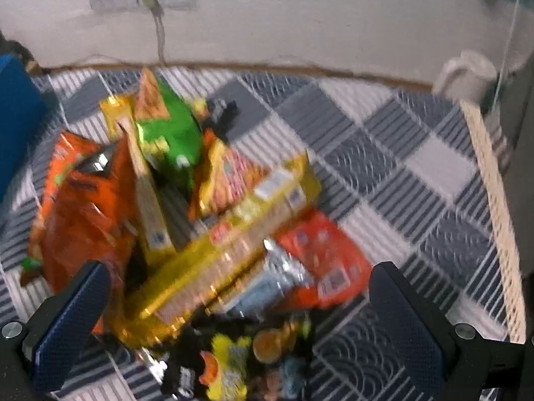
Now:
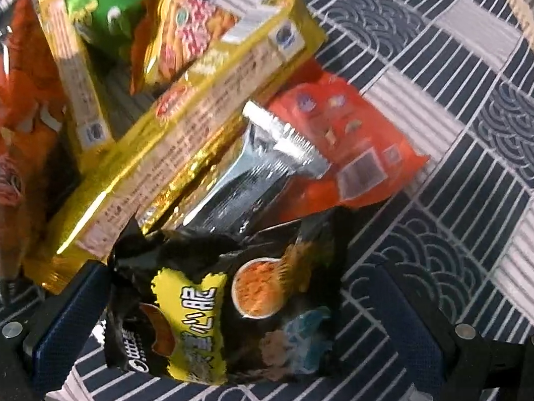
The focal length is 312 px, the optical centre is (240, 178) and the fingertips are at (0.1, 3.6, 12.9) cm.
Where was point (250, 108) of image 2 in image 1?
[269, 243]
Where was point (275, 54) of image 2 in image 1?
[287, 208]
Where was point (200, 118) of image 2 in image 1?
[238, 246]
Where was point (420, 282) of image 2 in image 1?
[369, 351]
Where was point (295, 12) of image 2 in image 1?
[303, 179]
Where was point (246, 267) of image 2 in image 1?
[261, 334]
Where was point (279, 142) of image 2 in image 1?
[285, 265]
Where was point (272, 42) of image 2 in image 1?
[286, 199]
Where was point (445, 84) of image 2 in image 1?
[404, 215]
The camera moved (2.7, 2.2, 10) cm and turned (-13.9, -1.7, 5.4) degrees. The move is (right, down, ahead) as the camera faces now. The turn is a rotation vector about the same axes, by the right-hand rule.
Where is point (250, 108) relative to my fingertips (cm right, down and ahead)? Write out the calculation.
Same point in image 1: (269, 243)
Lens distortion: small
Corrected for the turn = (269, 243) rotated by (13.9, 1.7, -5.4) degrees = (280, 163)
Parallax in y = 163 - 108 = 55 px
Pixels from centre = 163 - 178 = -15 px
Depth = (focal length * move down - pixels from centre * move ahead) / parallax = (312 * 2.2 - (-15) * 10) / 55 = (686.4 - (-150)) / 55 = 836.4 / 55 = 15.2 cm
Right of the camera = (x - centre x) * depth / focal length = (250 - 240) * 15.2 / 312 = 0.5 cm
Down from the camera = (y - centre y) * depth / focal length = (108 - 178) * 15.2 / 312 = -3.4 cm
From the fingertips = (right, down, depth) - fingertips = (0.5, -3.4, 15.2) - (0.1, 3.6, 12.9) = (0.4, -7.0, 2.3) cm
Between the fingers? no
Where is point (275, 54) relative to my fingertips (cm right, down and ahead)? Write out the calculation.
Same point in image 1: (287, 208)
Lens distortion: too large to triangulate
Depth: about 14.9 cm
Right of the camera: about 1.7 cm
Down from the camera: about -6.3 cm
From the fingertips = (right, down, depth) - fingertips = (1.7, -6.3, 14.9) - (0.1, 3.6, 12.9) = (1.6, -9.9, 2.0) cm
Between the fingers? no
